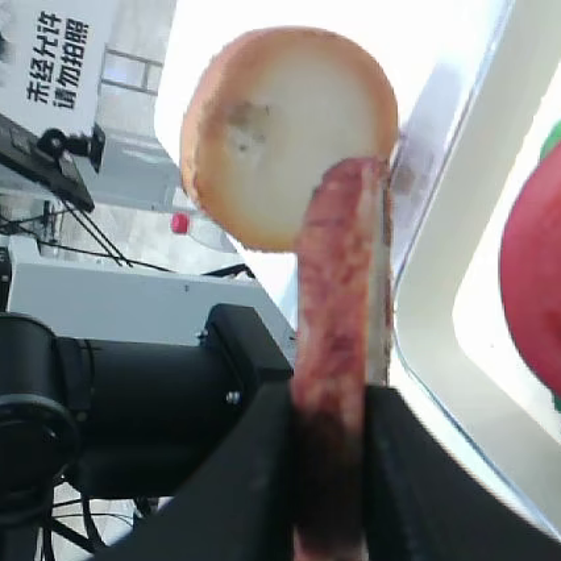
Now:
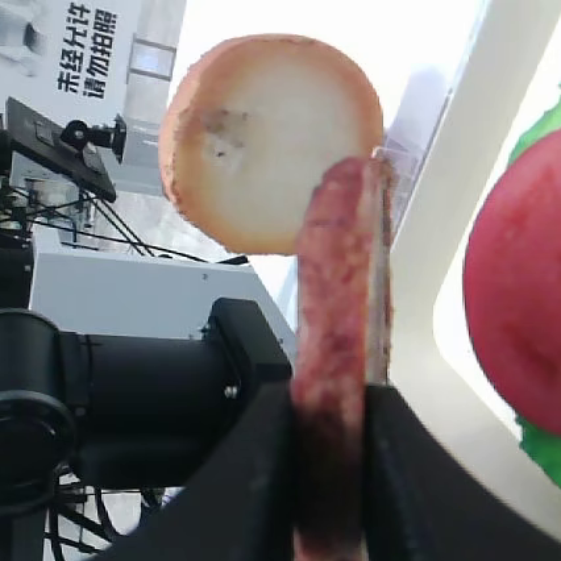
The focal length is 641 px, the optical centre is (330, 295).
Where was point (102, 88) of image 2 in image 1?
[72, 99]
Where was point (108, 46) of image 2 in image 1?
[79, 56]
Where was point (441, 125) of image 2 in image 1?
[465, 120]
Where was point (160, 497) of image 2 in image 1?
[154, 506]
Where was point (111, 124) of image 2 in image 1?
[88, 133]
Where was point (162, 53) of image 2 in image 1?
[133, 64]
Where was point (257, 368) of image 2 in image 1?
[259, 372]
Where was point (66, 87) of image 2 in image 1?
[35, 97]
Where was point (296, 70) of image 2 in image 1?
[316, 66]
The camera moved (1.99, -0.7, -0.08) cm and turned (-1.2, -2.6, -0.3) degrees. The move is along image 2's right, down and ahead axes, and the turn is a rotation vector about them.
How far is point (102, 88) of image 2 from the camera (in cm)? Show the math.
Match in image 1: (72, 99)
Lens distortion: small
Without the rotation = (72, 99) rotated by (1.2, 2.6, 0.3) degrees = (105, 86)
Shift in x = 105 − 102 = 3 px, too small to triangulate
Depth by eye ≈ 276.9 cm
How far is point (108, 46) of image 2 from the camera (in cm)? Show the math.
Match in image 1: (79, 56)
Lens distortion: small
Without the rotation = (79, 56) rotated by (1.2, 2.6, 0.3) degrees = (111, 43)
Shift in x = 111 − 108 = 3 px, too small to triangulate
Depth by eye ≈ 271.9 cm
